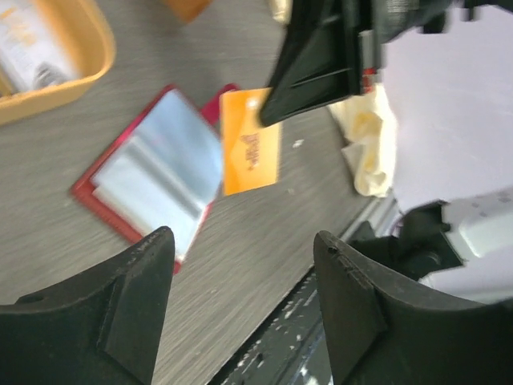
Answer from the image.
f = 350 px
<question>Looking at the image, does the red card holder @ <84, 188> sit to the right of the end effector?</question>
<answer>no</answer>
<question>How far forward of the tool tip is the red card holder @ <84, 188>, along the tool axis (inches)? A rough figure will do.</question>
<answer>3 in</answer>
